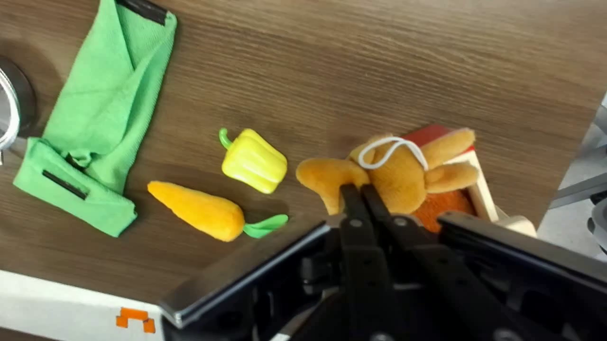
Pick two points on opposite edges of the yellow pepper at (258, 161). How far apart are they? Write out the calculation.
Actual span ~ 6.8 cm
Edges: (222, 144), (285, 174)
Span in the image = sqrt((285 - 222)**2 + (174 - 144)**2) = 70 px
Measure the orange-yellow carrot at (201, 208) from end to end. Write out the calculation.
Actual span ~ 11.2 cm
Edges: (150, 182), (242, 229)
Span in the image = sqrt((242 - 150)**2 + (229 - 182)**2) = 103 px
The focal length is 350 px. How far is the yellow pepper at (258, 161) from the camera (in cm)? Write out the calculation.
Depth = focal length * actual span / span in the image = 350 * 6.8 / 70 = 34.0 cm
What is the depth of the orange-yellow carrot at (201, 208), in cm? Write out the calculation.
Depth = focal length * actual span / span in the image = 350 * 11.2 / 103 = 38.1 cm
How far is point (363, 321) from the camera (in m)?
0.072
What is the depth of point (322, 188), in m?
0.182
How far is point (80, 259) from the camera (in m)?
0.439
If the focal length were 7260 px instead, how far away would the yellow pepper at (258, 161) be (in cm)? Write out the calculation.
Depth = focal length * actual span / span in the image = 7260 * 6.8 / 70 = 705.3 cm
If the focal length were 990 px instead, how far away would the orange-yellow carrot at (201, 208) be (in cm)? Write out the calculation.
Depth = focal length * actual span / span in the image = 990 * 11.2 / 103 = 107.7 cm
